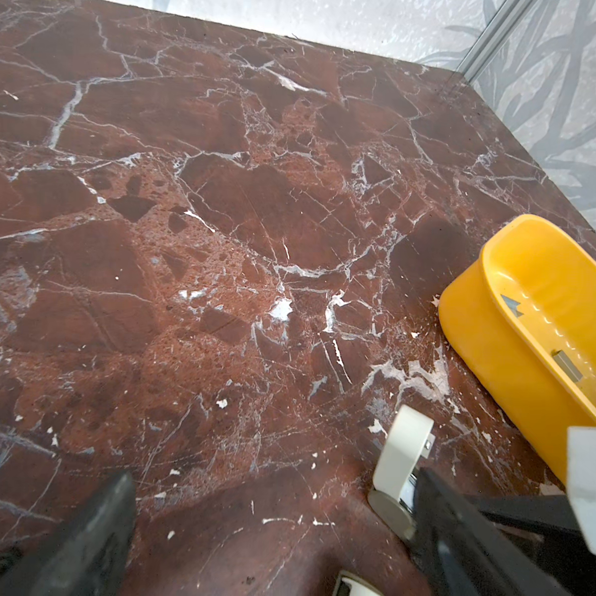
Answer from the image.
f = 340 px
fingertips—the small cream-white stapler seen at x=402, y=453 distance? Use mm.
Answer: 97 mm.
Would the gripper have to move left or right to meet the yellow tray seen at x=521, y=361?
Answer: Right.
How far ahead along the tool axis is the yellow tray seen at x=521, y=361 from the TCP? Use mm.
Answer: 124 mm.
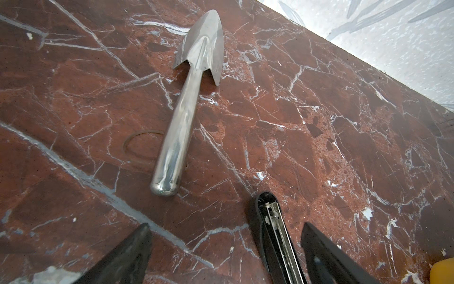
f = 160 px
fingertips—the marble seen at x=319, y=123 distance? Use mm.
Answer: 243 mm.
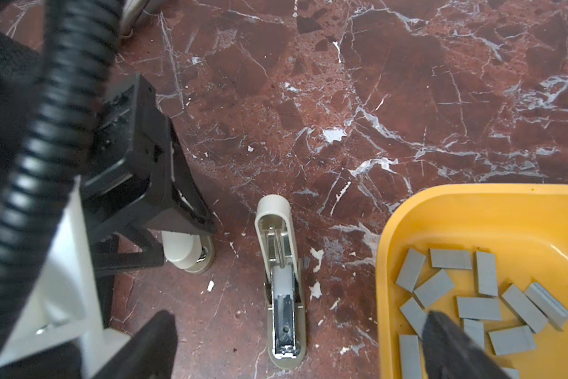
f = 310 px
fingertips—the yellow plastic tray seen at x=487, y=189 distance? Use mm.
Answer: 152 mm.
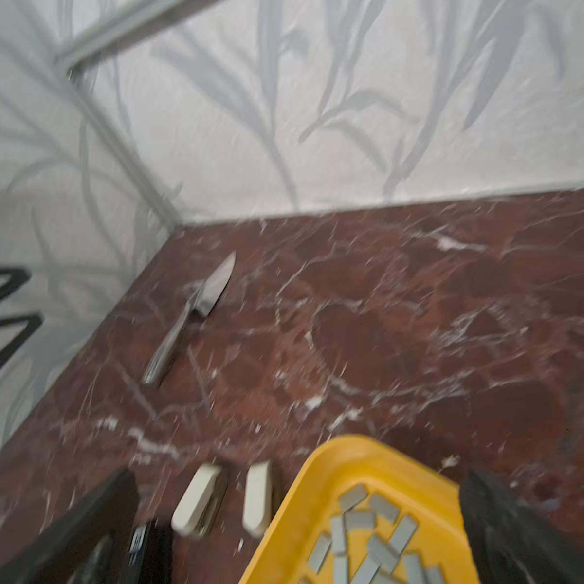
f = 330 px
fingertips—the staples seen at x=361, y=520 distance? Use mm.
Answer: 270 mm.
